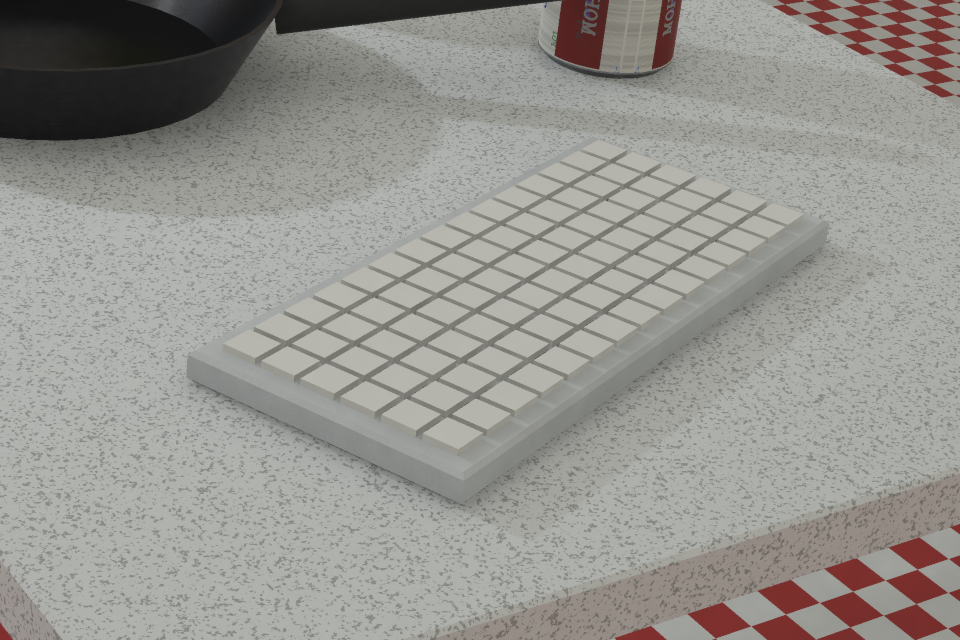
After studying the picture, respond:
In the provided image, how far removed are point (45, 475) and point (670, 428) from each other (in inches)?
9.59

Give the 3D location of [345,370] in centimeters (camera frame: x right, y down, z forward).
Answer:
(-5.2, 1.9, 87.2)

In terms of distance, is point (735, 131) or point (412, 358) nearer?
point (412, 358)

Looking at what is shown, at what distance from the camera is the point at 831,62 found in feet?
4.152

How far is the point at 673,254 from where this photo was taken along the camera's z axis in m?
0.990

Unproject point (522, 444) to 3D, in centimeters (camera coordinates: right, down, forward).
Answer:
(1.6, 4.7, 84.9)

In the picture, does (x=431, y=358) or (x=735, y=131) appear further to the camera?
(x=735, y=131)

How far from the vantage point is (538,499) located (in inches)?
32.88

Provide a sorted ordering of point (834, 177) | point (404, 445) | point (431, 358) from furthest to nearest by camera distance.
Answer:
point (834, 177)
point (431, 358)
point (404, 445)

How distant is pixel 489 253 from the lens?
3.185 ft

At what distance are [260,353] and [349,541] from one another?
0.352 ft

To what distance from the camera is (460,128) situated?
1.128 metres

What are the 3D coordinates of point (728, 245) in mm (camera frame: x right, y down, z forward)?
(110, -33, 1006)

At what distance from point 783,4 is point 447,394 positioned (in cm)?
312.6

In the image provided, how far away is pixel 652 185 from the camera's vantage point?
3.449ft

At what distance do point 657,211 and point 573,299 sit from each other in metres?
0.101

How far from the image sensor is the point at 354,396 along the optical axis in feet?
2.797

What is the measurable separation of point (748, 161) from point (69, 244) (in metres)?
0.351

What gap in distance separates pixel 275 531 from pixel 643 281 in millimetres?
236

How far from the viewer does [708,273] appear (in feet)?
3.205

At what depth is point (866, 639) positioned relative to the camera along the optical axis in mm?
2259

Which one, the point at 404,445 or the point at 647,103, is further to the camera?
the point at 647,103

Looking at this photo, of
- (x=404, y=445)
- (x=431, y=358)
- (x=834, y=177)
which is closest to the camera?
(x=404, y=445)
